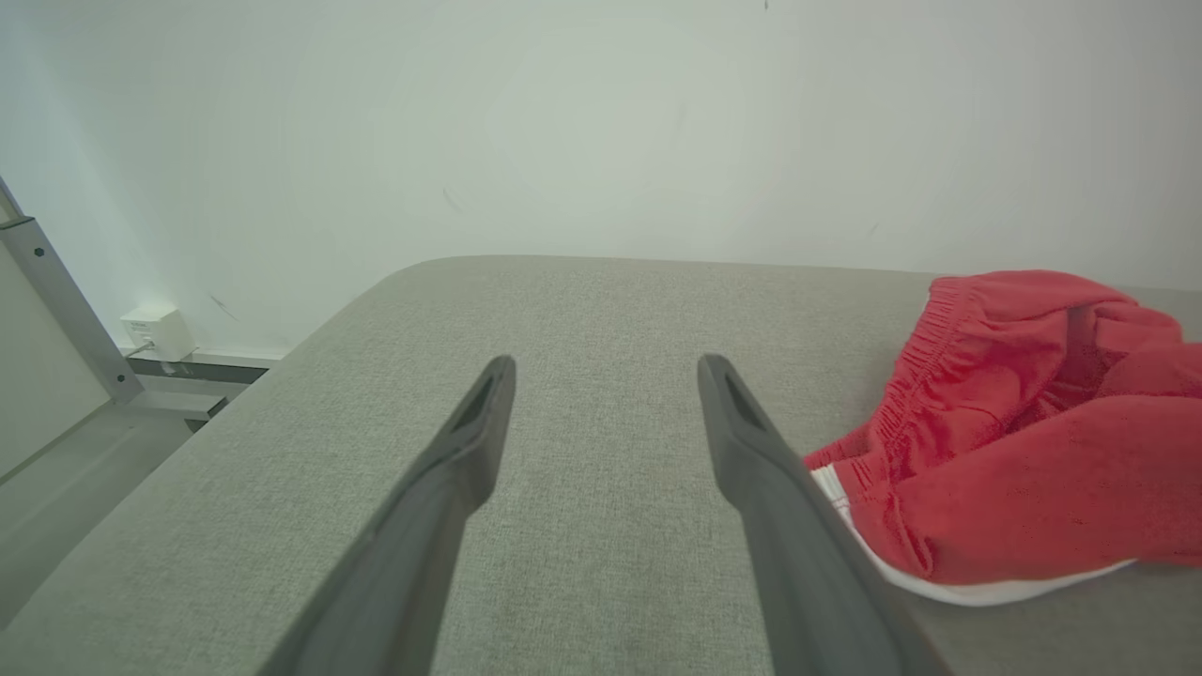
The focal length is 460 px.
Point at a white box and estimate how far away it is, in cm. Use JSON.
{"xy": [154, 331], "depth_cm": 79.9}
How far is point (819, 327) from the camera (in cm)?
34.8
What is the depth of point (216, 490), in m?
0.247
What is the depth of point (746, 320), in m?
0.359
